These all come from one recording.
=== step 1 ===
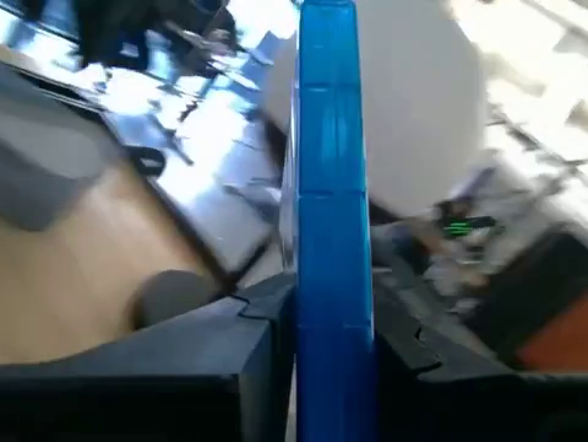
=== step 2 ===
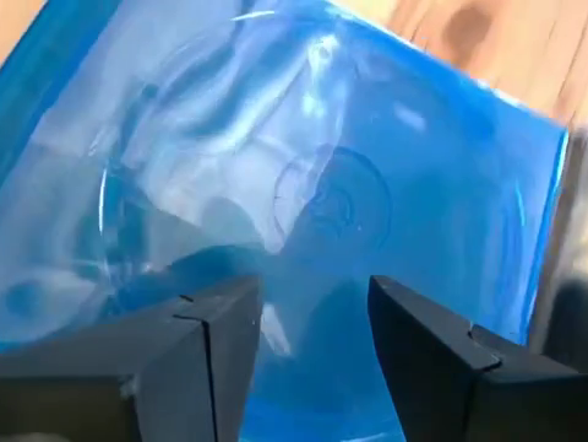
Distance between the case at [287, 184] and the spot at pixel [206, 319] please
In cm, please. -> About 5.6 centimeters
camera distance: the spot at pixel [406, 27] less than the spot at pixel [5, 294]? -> No
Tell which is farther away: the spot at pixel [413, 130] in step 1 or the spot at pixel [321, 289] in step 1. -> The spot at pixel [413, 130] in step 1
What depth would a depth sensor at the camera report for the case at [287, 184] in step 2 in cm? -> About 11.3 centimeters
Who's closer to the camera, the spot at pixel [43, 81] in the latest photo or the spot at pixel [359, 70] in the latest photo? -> The spot at pixel [43, 81] in the latest photo
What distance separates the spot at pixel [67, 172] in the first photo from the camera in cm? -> About 40.1 centimeters
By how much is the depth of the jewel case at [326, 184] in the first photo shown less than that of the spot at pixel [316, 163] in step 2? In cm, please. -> 3.6 centimeters
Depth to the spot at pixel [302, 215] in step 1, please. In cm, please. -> About 7.8 centimeters
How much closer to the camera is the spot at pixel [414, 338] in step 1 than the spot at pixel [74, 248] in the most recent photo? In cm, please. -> 2.9 centimeters
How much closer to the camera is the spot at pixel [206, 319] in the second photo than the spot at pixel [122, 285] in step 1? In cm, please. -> 36.6 centimeters
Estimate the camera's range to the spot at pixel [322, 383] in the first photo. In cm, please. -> About 6.8 centimeters
